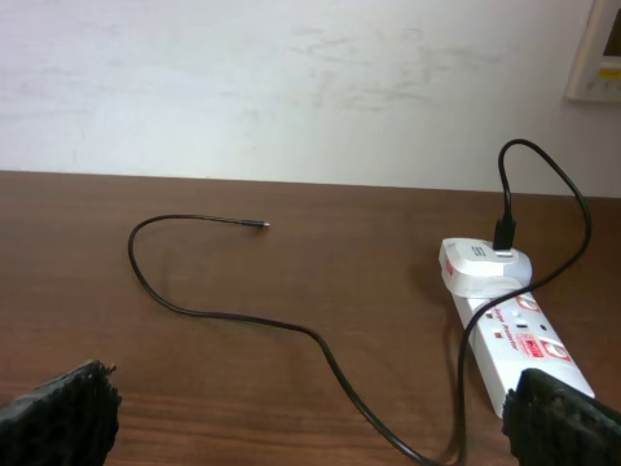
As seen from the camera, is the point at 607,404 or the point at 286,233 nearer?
the point at 607,404

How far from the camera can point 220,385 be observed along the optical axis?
1.001 ft

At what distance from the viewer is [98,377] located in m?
0.089

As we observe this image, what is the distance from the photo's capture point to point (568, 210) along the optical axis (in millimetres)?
588

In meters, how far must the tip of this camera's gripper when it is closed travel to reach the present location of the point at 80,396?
0.048

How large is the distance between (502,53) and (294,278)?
1.302 feet

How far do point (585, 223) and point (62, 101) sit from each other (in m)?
0.733

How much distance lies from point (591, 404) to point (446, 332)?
1.001ft

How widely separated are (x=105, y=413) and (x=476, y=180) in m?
0.616

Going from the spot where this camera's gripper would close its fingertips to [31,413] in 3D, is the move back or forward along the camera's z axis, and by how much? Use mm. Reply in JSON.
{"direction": "back", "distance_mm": 26}

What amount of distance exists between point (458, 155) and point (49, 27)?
0.572 m

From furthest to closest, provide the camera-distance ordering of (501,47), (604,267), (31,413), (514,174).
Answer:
(514,174) > (501,47) > (604,267) > (31,413)

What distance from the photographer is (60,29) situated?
0.536 m

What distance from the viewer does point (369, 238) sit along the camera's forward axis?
1.635 ft

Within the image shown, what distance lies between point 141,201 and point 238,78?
0.209 meters

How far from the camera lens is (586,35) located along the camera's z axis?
0.513 metres

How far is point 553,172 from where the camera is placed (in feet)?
2.007

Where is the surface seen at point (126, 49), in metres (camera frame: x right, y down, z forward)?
(-0.240, -0.239, 0.546)

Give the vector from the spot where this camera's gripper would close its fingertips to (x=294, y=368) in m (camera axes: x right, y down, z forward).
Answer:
(-0.013, 0.069, 0.227)

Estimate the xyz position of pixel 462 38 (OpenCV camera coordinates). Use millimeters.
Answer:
(193, -246, 525)

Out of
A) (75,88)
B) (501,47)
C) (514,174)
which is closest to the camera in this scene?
(501,47)

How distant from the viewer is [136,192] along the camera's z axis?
1.928 ft

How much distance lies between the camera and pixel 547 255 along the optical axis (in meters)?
0.479

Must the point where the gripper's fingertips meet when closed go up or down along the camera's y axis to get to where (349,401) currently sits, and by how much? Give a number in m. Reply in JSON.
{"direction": "down", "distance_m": 0.085}

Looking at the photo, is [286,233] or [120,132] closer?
[286,233]

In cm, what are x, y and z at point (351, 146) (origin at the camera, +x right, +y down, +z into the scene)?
(5.9, -12.3, 60.1)
